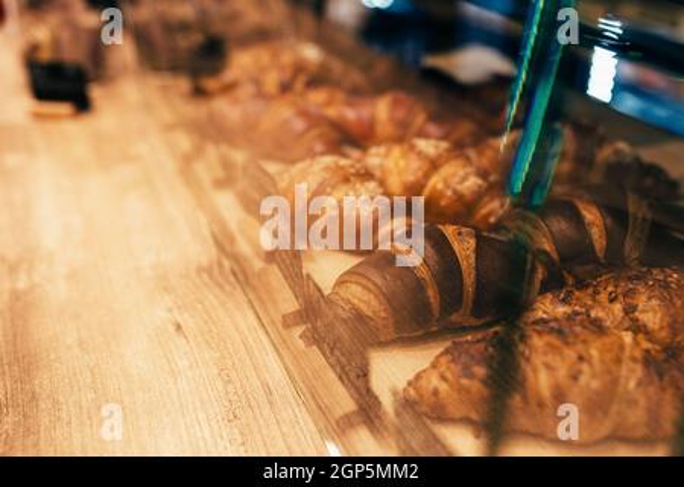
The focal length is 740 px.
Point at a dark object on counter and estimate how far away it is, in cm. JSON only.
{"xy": [60, 82], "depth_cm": 65.7}
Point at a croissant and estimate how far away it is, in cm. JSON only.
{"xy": [280, 72], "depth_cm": 64.4}
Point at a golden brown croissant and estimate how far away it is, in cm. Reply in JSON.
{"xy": [389, 117], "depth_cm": 53.6}
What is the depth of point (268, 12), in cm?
76.1
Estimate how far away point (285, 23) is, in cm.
75.2
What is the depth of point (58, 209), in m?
0.521
